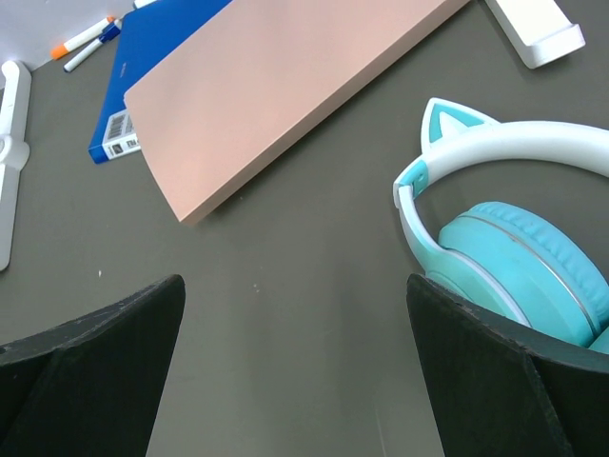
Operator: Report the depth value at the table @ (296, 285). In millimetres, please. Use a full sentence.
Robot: The estimated depth of the table @ (296, 285) from the camera is 284 mm.
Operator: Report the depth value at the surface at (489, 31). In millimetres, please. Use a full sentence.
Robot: The estimated depth of the surface at (489, 31) from the camera is 298 mm.
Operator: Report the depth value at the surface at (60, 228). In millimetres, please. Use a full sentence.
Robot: The estimated depth of the surface at (60, 228) from the camera is 421 mm.
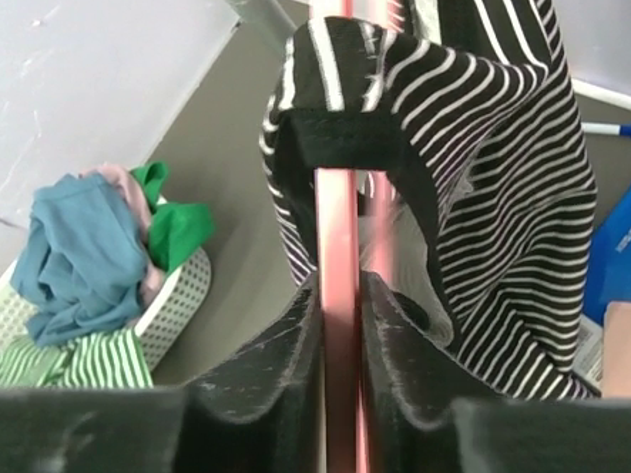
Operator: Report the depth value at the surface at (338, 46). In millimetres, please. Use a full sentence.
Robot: The estimated depth of the surface at (338, 46) from the camera is 107 mm.
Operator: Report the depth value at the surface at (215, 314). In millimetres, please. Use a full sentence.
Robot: The estimated depth of the surface at (215, 314) from the camera is 663 mm.
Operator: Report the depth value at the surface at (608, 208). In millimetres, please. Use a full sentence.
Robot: The estimated depth of the surface at (608, 208) from the camera is 485 mm.
